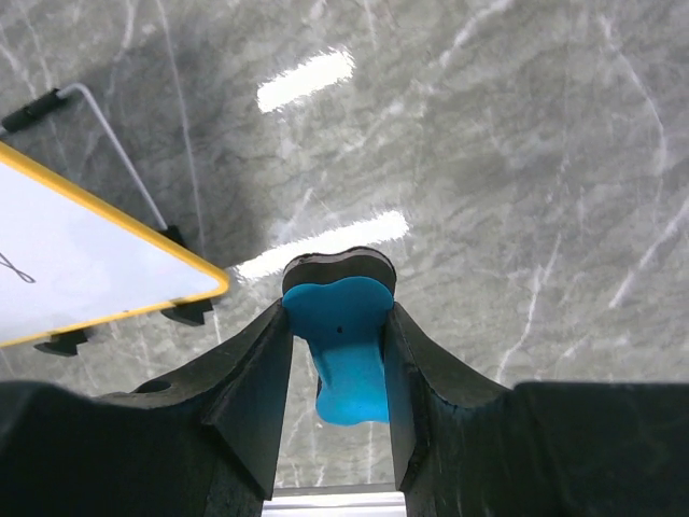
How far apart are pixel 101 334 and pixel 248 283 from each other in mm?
169

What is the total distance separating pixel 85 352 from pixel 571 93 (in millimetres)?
439

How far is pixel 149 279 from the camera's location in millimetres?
267

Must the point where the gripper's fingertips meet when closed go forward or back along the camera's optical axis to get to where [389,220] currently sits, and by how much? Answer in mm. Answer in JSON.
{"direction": "forward", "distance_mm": 114}

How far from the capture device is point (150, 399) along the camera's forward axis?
64 millimetres

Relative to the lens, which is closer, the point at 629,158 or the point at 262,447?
the point at 262,447

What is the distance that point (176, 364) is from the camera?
0.369 m

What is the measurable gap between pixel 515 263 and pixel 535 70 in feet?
0.354

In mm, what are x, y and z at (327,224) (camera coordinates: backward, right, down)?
(-275, -17, -21)

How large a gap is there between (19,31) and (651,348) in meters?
0.447

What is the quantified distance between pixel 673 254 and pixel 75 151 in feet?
1.276

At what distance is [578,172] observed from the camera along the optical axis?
0.742 feet

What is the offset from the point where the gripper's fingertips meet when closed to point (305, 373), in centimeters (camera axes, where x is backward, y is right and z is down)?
(-18.6, -3.3, 7.4)

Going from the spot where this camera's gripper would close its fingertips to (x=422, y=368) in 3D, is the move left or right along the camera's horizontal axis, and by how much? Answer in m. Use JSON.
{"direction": "right", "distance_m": 0.019}

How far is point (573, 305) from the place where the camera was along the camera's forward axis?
0.259m

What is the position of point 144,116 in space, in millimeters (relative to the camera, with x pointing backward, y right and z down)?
(-274, -136, -91)

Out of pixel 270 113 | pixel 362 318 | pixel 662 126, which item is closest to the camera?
pixel 362 318

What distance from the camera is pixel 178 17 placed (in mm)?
242

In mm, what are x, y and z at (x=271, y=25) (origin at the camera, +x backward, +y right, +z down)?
(-232, -45, -128)

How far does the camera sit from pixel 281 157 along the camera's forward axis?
0.263 m

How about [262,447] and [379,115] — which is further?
[379,115]

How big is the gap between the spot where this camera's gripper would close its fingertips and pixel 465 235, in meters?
0.133

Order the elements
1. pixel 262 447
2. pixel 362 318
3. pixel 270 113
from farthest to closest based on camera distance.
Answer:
pixel 270 113 > pixel 362 318 > pixel 262 447

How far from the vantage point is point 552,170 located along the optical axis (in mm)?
229

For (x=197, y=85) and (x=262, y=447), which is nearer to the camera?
(x=262, y=447)

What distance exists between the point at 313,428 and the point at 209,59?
0.954 feet

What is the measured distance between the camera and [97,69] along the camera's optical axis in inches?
10.54
